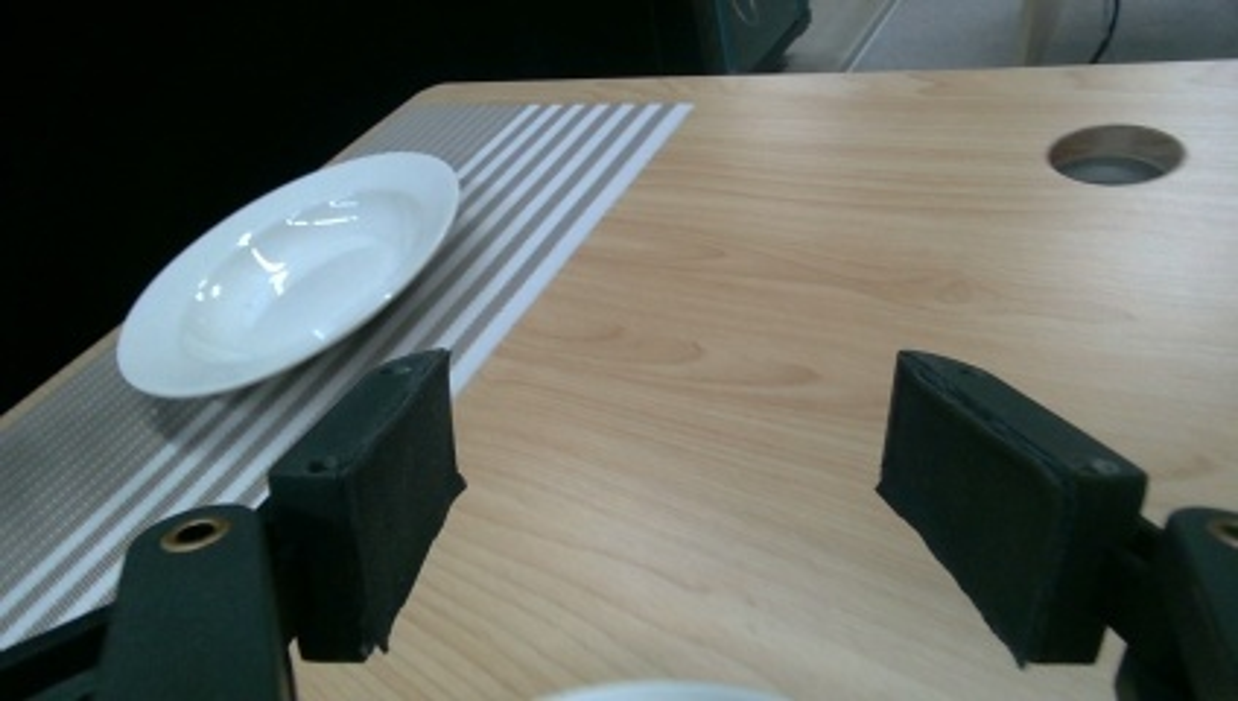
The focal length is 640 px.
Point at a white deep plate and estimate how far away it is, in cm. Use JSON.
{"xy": [284, 270], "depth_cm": 41.7}
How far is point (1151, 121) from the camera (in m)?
0.295
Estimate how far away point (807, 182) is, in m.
0.338
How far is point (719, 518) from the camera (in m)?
0.219
